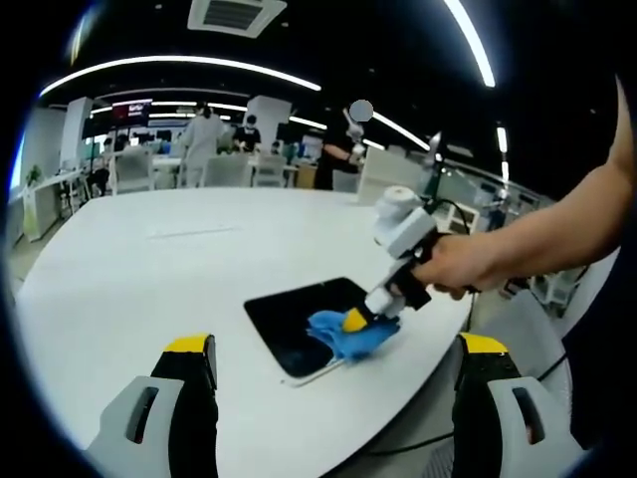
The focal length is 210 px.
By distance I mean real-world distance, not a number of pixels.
<question>how far away is point (200, 351) from point (394, 407)
Reply in plain English.</question>
<answer>A straight line from point (394, 407) to point (200, 351) would be 23.0 centimetres long.</answer>
<question>Is it point (374, 300) or point (200, 351) that's farther from the camera? Reply in plain English.</question>
<answer>Of the two, point (374, 300) and point (200, 351), the farther is point (374, 300).</answer>
<question>Is point (238, 162) or is point (298, 93) the farther one from the camera? Reply in plain English.</question>
<answer>Depth comparison of point (238, 162) and point (298, 93): the farther is point (298, 93).</answer>
